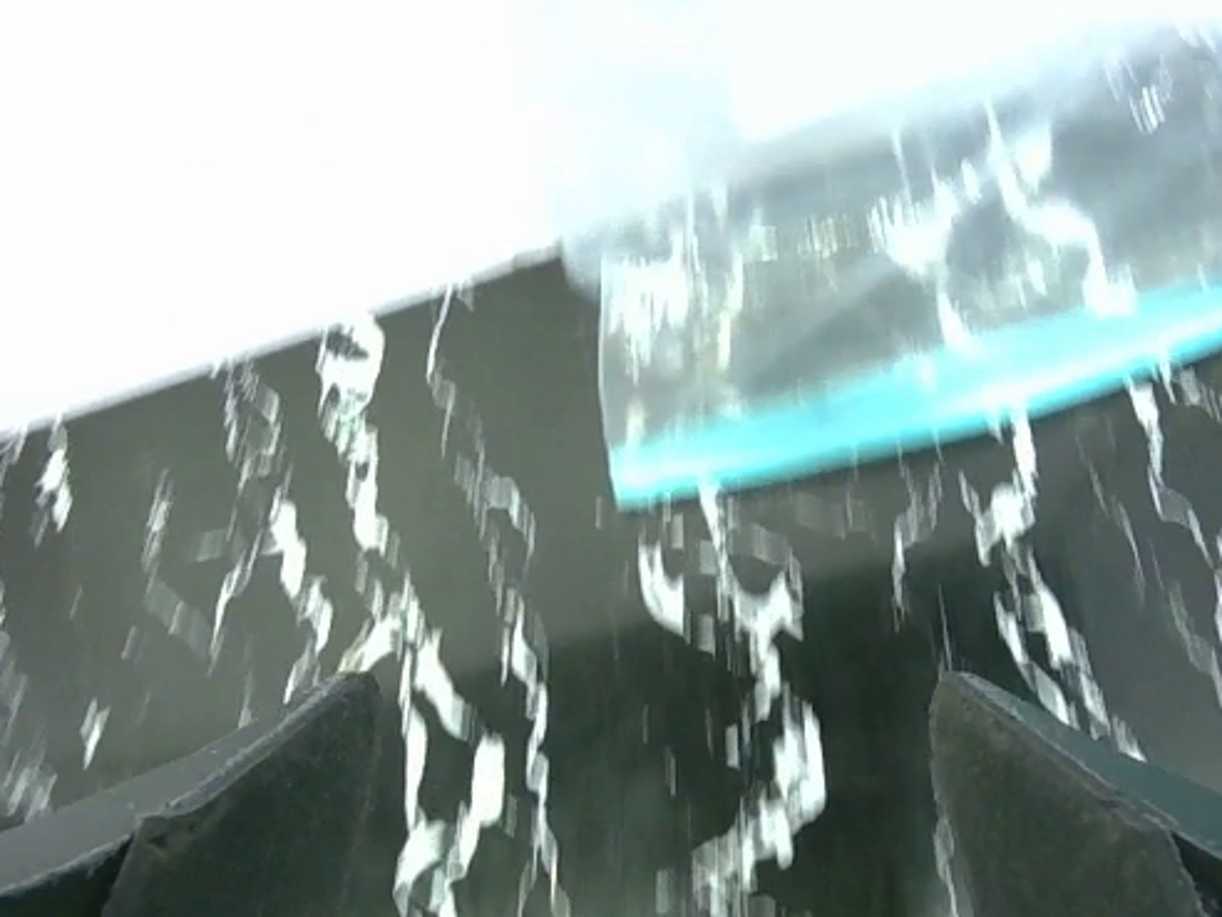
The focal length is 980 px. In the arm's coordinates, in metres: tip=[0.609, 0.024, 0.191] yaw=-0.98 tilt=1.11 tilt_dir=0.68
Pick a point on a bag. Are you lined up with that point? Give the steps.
Bag: pixel (1002, 212)
Where the gripper would land if lowered vertically: (759, 754)
Offset right in the image ~ 0.091 m
Offset up in the image ~ 0.181 m
Image right, in the arm's axes = (cos(yaw), sin(yaw)) = (cos(-0.98), sin(-0.98)) = (0.557, -0.830)
Image up, in the arm's axes = (-sin(yaw), cos(yaw)) = (0.830, 0.557)
Move = offset right * image right + offset up * image up = 0.091 * (0.557, -0.830) + 0.181 * (0.830, 0.557) = (0.201, 0.025) m
New position = tip + move = (0.609, 0.024) + (0.201, 0.025) = (0.810, 0.049) m
Distance to move = sqrt(0.201**2 + 0.025**2) = 0.203 m
Lined up (within 0.02 m)? 0.203 >= 0.02, so no
